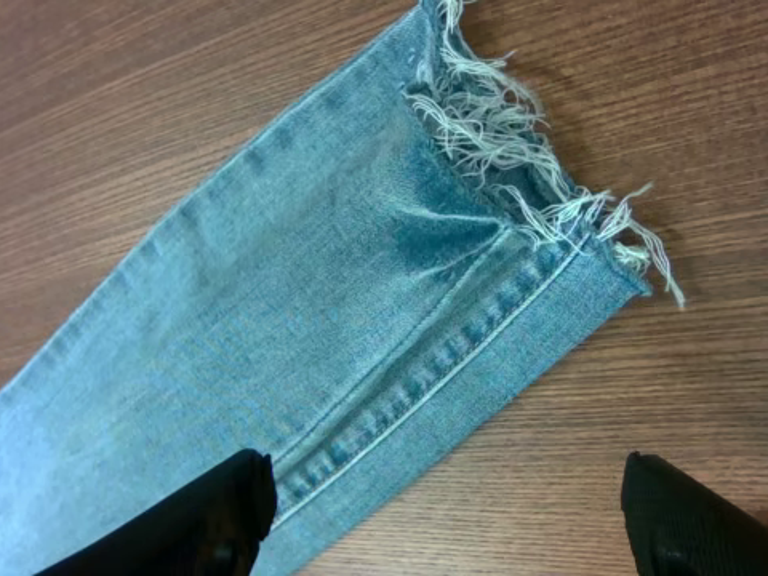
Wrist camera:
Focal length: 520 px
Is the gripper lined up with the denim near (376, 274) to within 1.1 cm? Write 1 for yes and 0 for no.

0

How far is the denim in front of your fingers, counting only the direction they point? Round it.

roughly 11 cm

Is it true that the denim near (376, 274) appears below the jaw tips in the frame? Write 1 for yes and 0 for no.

0

